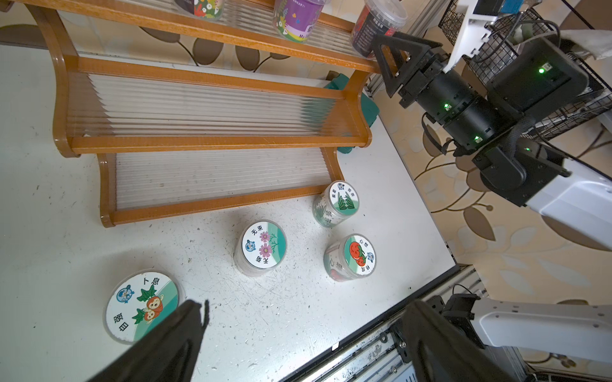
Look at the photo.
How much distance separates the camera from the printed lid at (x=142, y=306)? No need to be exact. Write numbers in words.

Two hundred seventy-three millimetres.

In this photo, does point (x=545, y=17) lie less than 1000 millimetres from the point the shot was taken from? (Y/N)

Y.

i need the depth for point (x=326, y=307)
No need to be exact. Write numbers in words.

Four hundred fifty-one millimetres.

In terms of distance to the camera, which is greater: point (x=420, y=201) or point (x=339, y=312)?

Point (x=420, y=201).

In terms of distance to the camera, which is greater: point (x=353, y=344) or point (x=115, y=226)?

Point (x=353, y=344).

